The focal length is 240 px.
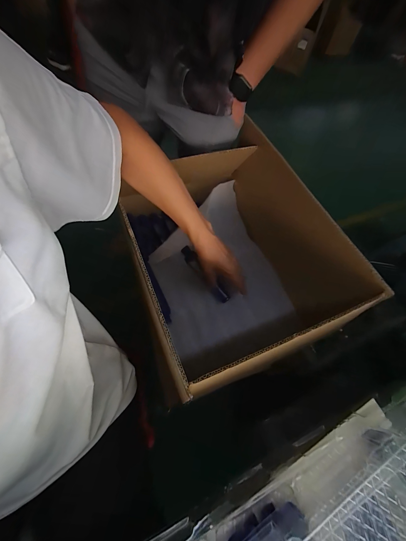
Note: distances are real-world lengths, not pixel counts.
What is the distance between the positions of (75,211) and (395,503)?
1.546ft

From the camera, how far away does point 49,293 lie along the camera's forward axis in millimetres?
269

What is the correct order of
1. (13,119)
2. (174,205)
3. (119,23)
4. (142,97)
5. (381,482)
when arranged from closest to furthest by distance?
(13,119) → (381,482) → (174,205) → (119,23) → (142,97)

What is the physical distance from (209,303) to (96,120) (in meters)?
0.439

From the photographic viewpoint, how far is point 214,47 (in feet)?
1.518

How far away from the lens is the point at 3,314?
0.782 feet

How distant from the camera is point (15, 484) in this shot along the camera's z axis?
1.090ft

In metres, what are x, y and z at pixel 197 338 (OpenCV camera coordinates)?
(-0.010, 0.167, 0.573)

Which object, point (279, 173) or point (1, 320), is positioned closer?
point (1, 320)

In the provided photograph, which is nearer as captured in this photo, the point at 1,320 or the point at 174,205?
the point at 1,320

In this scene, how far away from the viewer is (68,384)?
13.51 inches

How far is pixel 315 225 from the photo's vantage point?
19.94 inches

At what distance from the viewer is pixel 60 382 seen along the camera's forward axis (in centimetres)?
33.1

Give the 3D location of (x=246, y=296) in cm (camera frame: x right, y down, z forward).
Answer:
(11.9, 7.1, 62.7)

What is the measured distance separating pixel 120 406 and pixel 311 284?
474 mm

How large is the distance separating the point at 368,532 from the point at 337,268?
0.379m

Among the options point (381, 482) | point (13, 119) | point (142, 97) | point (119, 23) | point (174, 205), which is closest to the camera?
point (13, 119)

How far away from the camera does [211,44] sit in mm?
458

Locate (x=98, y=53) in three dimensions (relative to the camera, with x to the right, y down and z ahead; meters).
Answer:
(-0.231, -0.483, 0.565)

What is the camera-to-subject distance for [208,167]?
60.6 cm

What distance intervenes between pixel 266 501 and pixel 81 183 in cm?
41.3

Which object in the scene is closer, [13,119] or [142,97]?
[13,119]

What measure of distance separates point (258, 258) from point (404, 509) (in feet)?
1.739
